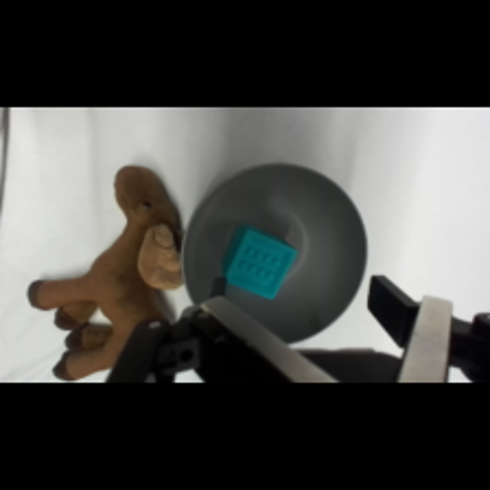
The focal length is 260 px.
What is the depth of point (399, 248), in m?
0.31
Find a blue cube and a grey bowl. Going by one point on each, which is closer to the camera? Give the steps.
Blue cube: at (261, 263), depth ≈ 25.0 cm
Grey bowl: at (318, 219), depth ≈ 28.0 cm
Depths: 25.0 < 28.0
Closer to the camera: blue cube
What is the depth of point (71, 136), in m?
0.26
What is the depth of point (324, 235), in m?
0.28
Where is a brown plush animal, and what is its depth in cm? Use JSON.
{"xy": [114, 274], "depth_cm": 24.4}
